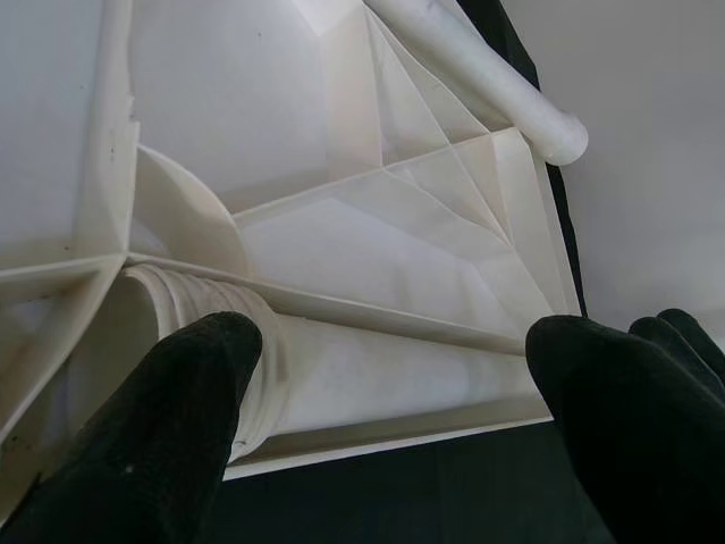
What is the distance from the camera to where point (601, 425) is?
0.233ft

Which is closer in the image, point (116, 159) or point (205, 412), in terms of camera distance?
point (205, 412)

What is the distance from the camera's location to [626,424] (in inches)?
2.60

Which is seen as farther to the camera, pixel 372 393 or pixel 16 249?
pixel 372 393

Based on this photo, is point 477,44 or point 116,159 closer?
point 116,159

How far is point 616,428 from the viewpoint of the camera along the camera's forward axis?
0.068 m

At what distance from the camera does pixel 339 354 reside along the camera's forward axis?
0.140 m

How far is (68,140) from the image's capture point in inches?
4.65

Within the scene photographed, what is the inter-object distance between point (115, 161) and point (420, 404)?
0.400 ft

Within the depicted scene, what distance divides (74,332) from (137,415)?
0.161ft

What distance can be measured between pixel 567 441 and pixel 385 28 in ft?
0.766

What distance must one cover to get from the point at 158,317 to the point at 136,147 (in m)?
0.047

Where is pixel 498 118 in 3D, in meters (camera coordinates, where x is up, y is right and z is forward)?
(0.126, 0.112, 0.382)

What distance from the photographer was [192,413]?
6.9cm

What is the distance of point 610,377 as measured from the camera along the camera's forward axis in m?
0.071

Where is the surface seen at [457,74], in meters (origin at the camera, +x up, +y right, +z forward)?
(0.141, 0.068, 0.332)

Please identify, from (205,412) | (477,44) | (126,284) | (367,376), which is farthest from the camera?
(477,44)

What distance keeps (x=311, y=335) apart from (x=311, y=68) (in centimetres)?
15.5

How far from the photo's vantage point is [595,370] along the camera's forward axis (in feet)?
0.245

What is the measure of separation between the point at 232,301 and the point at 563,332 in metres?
0.074

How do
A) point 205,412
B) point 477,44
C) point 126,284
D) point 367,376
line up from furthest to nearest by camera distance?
point 477,44
point 367,376
point 126,284
point 205,412

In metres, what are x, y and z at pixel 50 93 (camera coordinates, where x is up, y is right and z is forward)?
(0.045, -0.079, 0.118)

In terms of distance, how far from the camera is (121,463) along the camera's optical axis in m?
0.058
